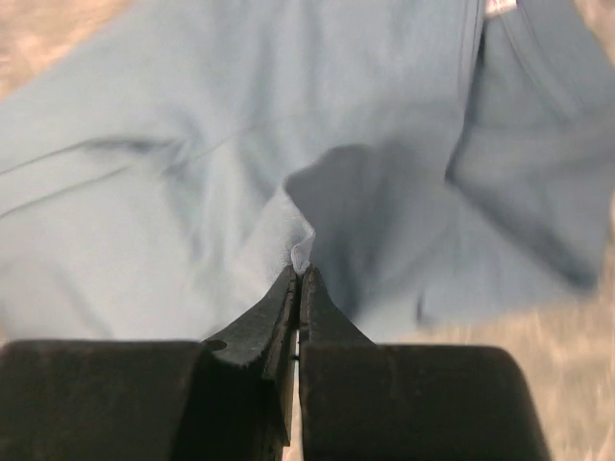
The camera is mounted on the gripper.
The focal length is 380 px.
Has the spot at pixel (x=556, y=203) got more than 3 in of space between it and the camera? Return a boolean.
true

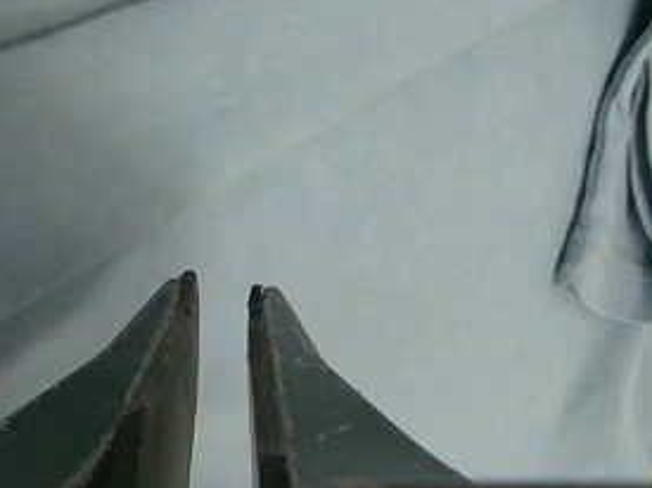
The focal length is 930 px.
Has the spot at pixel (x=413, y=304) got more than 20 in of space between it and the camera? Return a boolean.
false

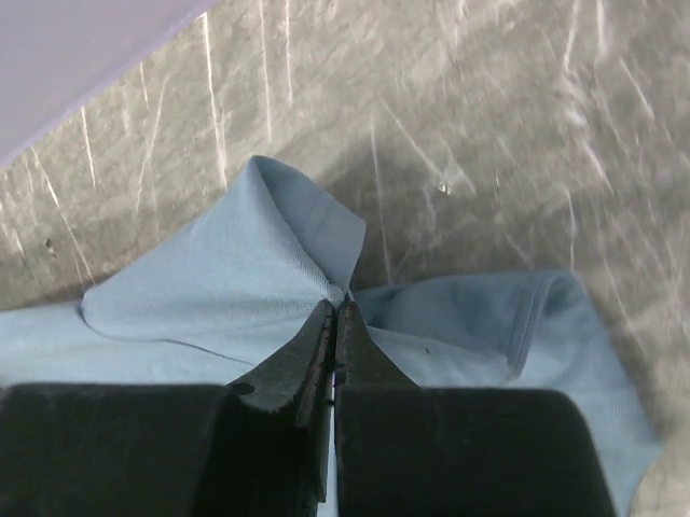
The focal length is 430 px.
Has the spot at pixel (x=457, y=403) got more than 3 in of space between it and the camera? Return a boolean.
false

